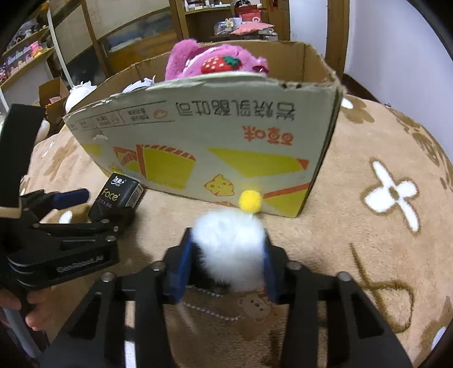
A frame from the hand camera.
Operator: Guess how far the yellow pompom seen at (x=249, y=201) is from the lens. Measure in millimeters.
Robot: 115 mm
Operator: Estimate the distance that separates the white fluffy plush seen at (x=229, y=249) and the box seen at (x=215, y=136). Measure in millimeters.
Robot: 63 mm
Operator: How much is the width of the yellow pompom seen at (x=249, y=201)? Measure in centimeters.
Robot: 1.6 cm
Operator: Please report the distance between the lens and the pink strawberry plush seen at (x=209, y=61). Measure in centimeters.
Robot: 7.0 cm
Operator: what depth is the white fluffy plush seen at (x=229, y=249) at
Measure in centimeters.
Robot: 9.6 cm
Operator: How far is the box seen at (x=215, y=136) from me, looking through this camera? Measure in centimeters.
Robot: 8.8 cm
